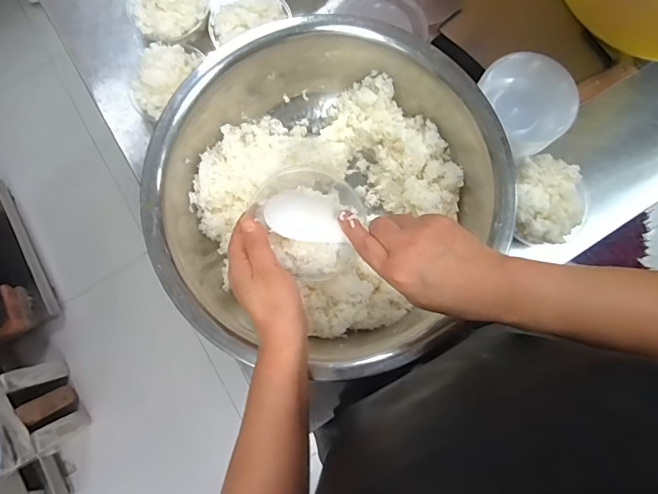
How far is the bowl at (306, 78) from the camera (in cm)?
50.8
